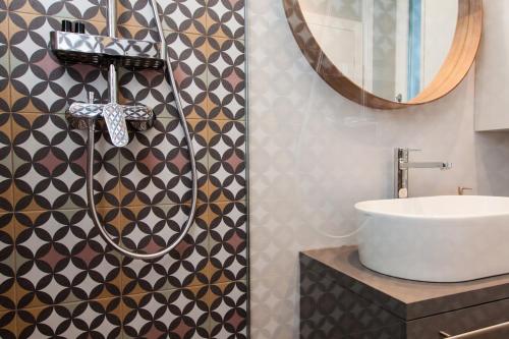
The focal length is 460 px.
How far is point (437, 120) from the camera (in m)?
1.806
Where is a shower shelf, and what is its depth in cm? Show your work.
Position in the image: (106, 50)
Edges: (51, 44), (163, 60)
Apparent size = sqrt((163 - 51)^2 + (60 - 44)^2) = 113 px
Physical size ≈ 31.0 cm
Distance = focal length * physical size / apparent size = 460 * 31.0 / 113 = 126.2 cm
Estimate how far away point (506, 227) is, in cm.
127.0
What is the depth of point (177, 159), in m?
1.433
